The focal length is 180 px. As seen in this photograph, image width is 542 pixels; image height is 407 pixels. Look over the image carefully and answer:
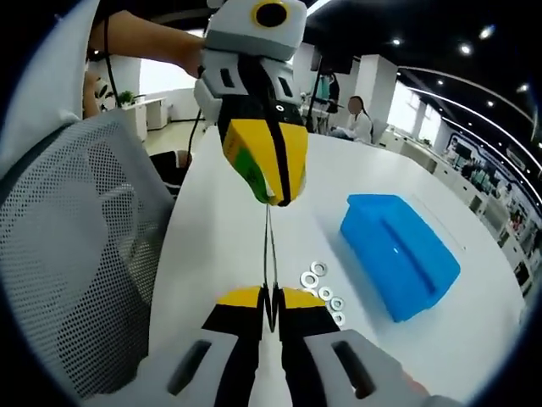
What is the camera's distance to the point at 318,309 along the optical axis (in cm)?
7.8

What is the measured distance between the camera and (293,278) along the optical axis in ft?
0.55

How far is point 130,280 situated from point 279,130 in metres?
0.20

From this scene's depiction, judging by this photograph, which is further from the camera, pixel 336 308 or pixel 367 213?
pixel 367 213

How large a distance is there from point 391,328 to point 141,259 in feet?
0.95

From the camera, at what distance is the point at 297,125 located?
10.4cm

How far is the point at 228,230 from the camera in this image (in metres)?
0.21

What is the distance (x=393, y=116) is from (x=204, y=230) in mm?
5422

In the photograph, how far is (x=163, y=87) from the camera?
2948 millimetres

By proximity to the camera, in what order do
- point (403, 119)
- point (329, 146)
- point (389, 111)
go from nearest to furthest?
point (329, 146) → point (389, 111) → point (403, 119)

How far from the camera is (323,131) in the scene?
7.156 ft

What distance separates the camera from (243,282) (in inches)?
6.13

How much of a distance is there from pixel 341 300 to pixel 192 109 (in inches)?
179.30

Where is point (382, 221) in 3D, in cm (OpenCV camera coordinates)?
(18.3, 2.4, 25.8)

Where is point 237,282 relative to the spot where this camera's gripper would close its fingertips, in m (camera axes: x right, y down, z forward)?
(-0.037, 0.009, 0.030)

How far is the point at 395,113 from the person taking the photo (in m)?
3.55

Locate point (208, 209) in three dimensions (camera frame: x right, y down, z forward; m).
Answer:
(-0.086, 0.002, 0.232)

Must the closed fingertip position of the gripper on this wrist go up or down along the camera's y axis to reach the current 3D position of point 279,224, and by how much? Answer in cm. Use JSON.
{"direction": "up", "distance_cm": 4.0}

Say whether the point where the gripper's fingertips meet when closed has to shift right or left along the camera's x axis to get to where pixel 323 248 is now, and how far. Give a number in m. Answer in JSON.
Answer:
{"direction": "right", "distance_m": 0.058}

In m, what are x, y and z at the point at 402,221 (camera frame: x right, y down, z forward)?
(0.208, 0.023, 0.231)

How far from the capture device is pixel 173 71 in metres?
2.78

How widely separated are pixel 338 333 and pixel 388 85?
468.8 cm

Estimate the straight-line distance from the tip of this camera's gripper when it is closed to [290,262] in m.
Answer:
0.06

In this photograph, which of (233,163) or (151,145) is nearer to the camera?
(233,163)

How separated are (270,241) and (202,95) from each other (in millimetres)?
162

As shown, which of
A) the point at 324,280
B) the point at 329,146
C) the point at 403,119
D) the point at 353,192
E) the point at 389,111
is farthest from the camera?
the point at 403,119

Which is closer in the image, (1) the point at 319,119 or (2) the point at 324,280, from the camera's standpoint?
(2) the point at 324,280
